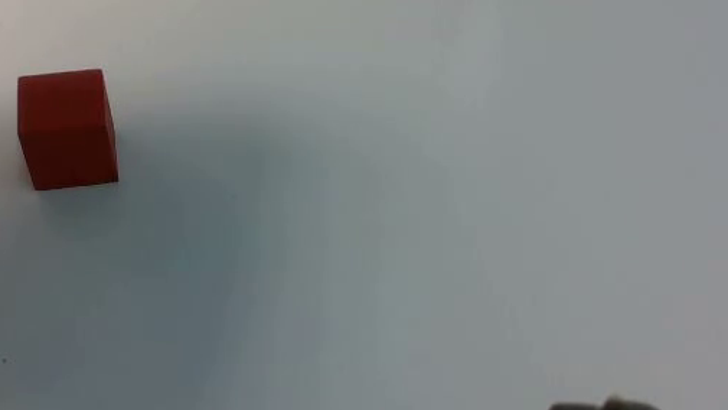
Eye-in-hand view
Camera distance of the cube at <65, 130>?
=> about 49 centimeters
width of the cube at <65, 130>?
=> about 5 centimeters
